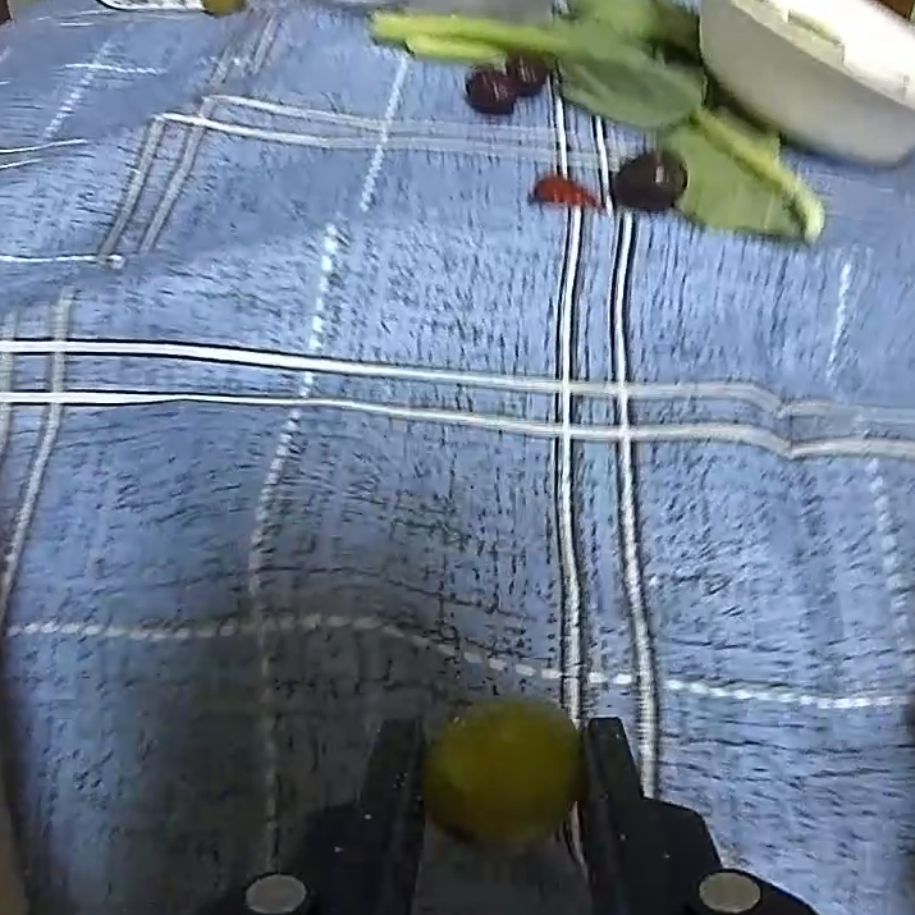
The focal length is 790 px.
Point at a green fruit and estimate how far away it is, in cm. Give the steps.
Pixel: (503, 773)
Edges: (503, 699), (503, 847)
Apparent size = 847 - 699 = 148 px
Physical size ~ 2.6 cm
Depth = focal length * physical size / apparent size = 790 * 2.6 / 148 = 13.9 cm
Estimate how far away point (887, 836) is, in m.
0.150
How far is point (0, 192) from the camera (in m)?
0.227
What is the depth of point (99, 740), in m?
0.147
